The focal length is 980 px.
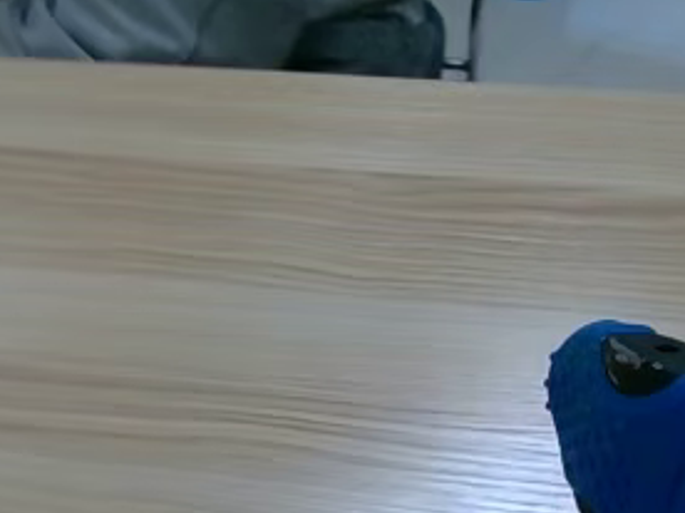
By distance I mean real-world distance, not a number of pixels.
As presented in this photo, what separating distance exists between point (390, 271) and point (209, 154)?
0.378 ft

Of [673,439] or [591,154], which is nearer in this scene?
[673,439]

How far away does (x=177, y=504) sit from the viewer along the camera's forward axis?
1.166 ft

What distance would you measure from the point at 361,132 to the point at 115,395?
19.0cm

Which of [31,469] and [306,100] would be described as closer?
[31,469]

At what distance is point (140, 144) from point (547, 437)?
0.248m

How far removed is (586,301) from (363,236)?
0.103 m

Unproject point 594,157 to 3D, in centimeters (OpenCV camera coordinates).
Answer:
(12.2, -4.8, 48.5)

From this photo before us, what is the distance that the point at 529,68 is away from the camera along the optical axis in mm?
1672

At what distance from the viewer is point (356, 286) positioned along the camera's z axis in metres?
0.429

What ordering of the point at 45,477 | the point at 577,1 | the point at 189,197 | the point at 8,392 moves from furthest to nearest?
the point at 577,1 > the point at 189,197 > the point at 8,392 > the point at 45,477

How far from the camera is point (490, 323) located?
41.6 centimetres

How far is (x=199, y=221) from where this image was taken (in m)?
0.455

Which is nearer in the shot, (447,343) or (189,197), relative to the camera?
(447,343)

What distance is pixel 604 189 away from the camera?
470mm

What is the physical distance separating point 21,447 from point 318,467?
11.7 centimetres

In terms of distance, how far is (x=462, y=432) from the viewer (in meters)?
0.379

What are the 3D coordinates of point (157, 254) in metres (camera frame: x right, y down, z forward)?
(-0.085, -0.001, 0.441)

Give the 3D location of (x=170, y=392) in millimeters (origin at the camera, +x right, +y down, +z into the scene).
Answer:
(-70, 56, 389)

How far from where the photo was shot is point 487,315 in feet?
1.374

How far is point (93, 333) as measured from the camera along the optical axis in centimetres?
41.0

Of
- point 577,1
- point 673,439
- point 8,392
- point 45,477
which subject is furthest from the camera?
point 577,1

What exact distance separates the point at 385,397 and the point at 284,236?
0.322 ft
